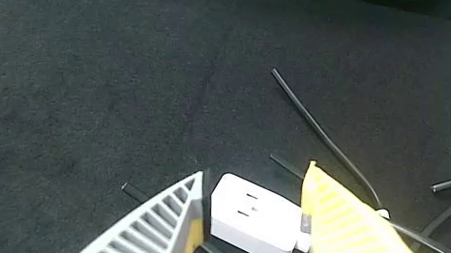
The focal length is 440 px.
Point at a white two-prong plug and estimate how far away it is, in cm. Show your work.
Location: (254, 218)
Edges: (246, 250), (273, 192)
Apparent size = sqrt((273 - 246)^2 + (250 - 192)^2) = 64 px
Physical size: about 3.3 cm
Distance from the camera = focal length * physical size / apparent size = 440 * 3.3 / 64 = 22.7 cm
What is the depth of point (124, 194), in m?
0.246
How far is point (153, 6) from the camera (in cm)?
37.8
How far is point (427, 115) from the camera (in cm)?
32.3
